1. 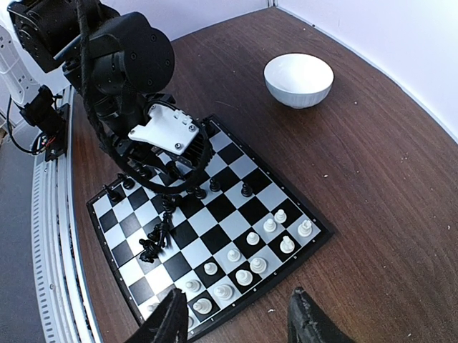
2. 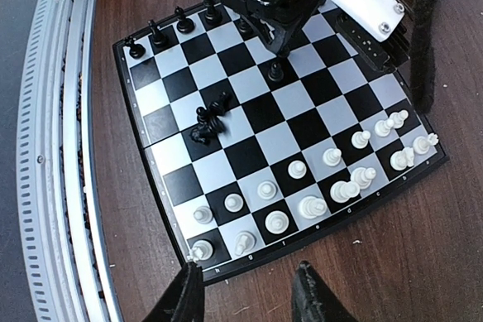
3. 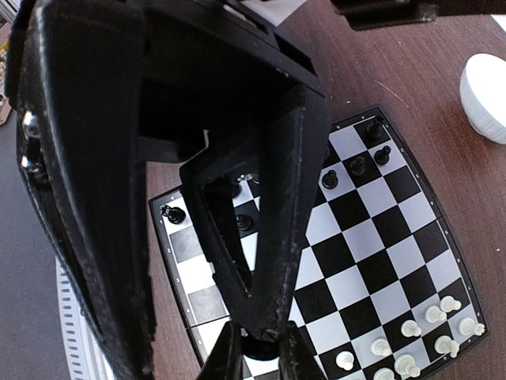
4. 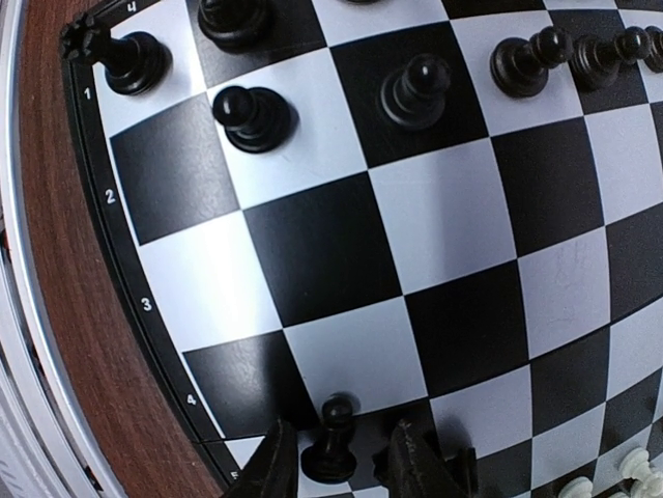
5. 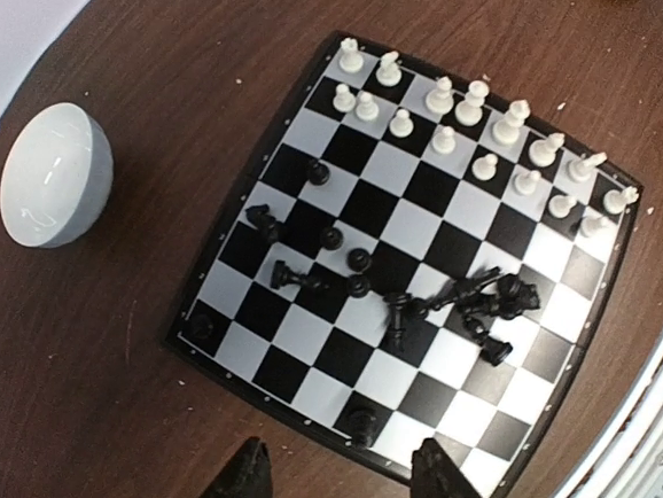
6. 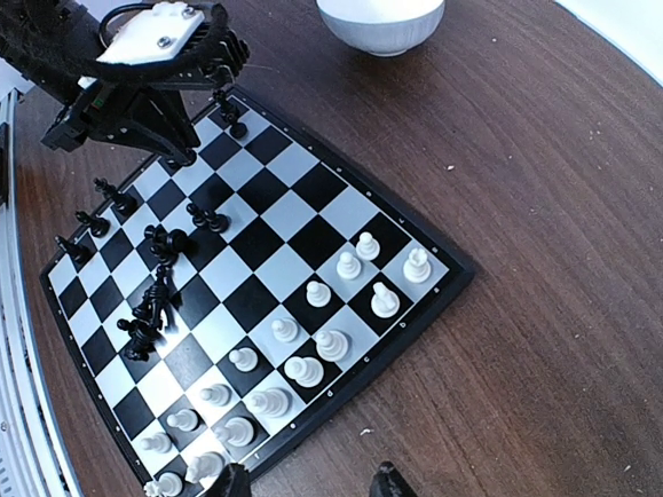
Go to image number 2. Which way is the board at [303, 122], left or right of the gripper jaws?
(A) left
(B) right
(B) right
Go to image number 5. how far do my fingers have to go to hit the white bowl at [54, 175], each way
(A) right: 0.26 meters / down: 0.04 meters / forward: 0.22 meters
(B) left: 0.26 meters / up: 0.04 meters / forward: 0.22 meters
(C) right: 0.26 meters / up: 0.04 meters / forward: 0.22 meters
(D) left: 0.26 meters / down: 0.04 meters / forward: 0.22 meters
(B) left: 0.26 meters / up: 0.04 meters / forward: 0.22 meters
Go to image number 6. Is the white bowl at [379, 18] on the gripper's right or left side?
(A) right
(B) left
(A) right
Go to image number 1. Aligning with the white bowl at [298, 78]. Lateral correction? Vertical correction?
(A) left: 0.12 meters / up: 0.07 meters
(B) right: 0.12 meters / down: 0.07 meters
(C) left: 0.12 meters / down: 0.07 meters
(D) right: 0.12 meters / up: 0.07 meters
(D) right: 0.12 meters / up: 0.07 meters
